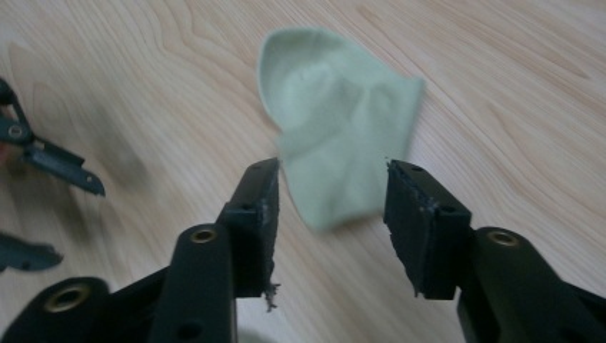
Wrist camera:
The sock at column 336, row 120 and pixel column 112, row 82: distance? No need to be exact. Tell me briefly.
roughly 17 centimeters
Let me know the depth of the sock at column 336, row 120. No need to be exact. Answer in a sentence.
The depth is 19 centimeters.
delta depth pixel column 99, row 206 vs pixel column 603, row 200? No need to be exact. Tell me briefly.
About 3 centimeters.
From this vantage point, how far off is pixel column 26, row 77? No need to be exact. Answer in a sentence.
The depth is 24 centimeters.
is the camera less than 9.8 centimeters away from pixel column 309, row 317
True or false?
False
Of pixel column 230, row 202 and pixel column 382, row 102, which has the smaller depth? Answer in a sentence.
Pixel column 230, row 202 is closest.
